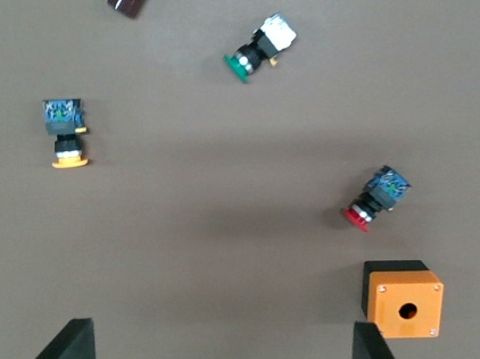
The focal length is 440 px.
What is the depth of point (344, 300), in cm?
57.6
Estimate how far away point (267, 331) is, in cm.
58.6
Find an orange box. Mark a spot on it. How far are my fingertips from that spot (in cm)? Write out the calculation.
Where the fingertips would meet: at (227, 331), depth ~ 16.4 cm
Orange box: at (402, 291), depth ~ 50.6 cm
Ahead = object depth - fingertip depth = 50.6 - 16.4 = 34.2 cm
Right of the fingertips ~ 17.9 cm
Down from the fingertips ~ 7.9 cm
Distance = sqrt(ahead**2 + right**2 + down**2) = sqrt(34.2**2 + 17.9**2 + 7.9**2) = 39.4 cm
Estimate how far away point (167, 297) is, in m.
0.573
